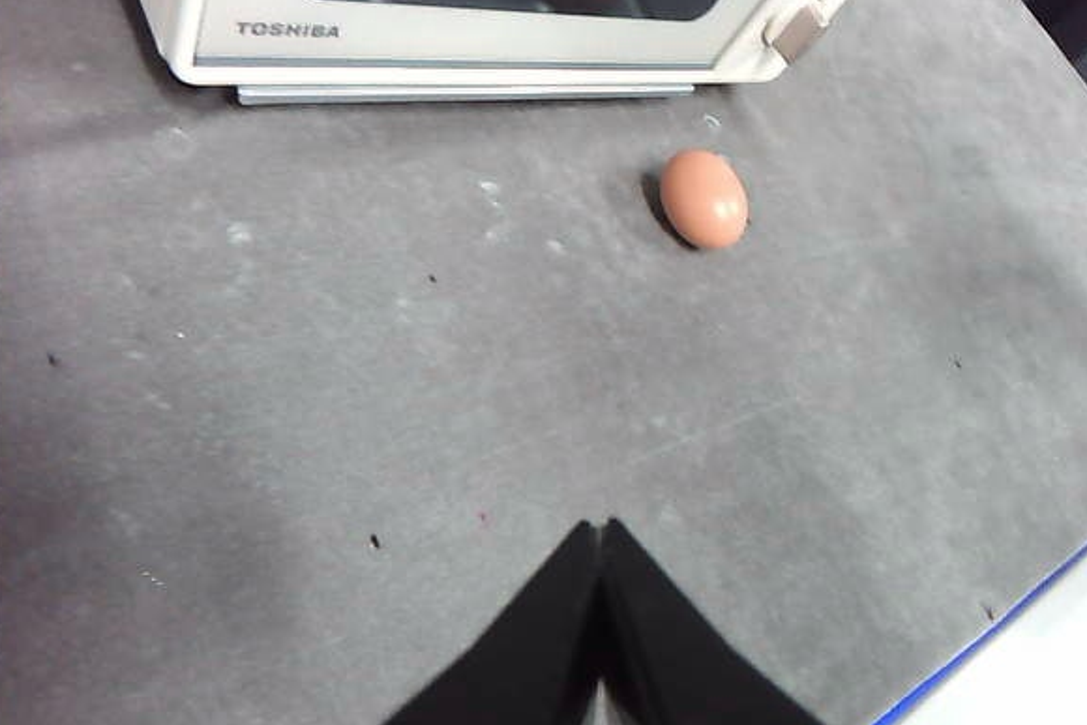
A gripper closing on the egg needs an opening of about 5 cm.
From where the picture was taken, the egg is about 46 cm away.
